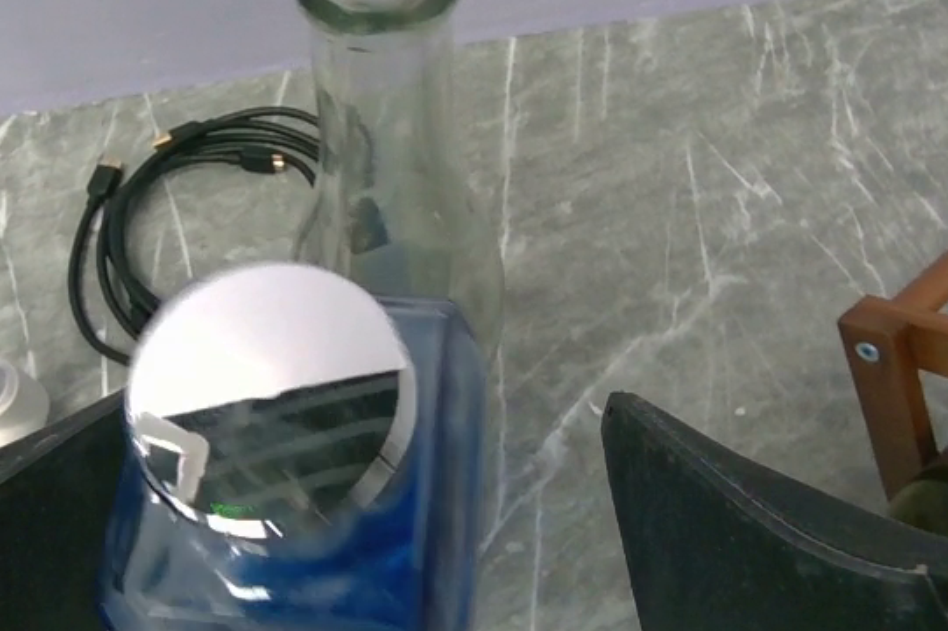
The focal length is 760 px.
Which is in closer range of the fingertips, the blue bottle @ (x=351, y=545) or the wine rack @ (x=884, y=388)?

blue bottle

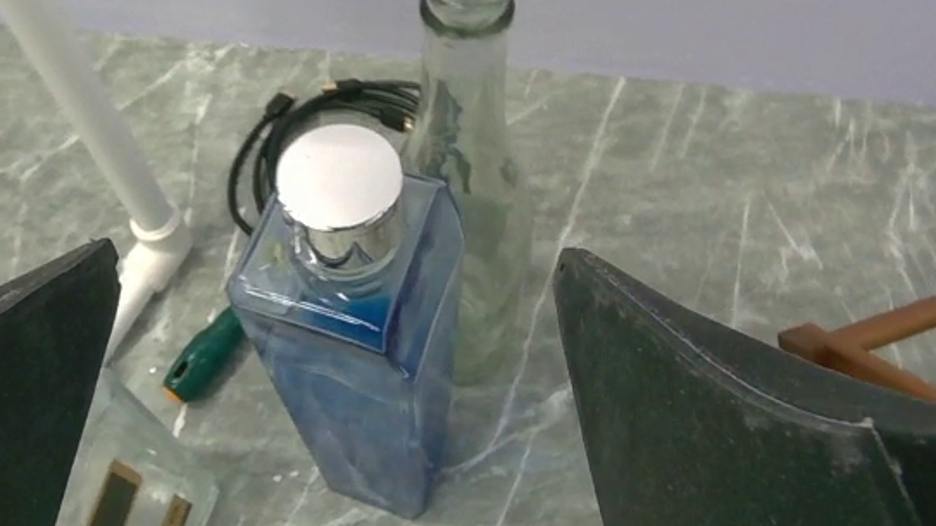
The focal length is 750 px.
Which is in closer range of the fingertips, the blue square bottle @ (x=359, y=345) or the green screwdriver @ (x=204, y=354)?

blue square bottle

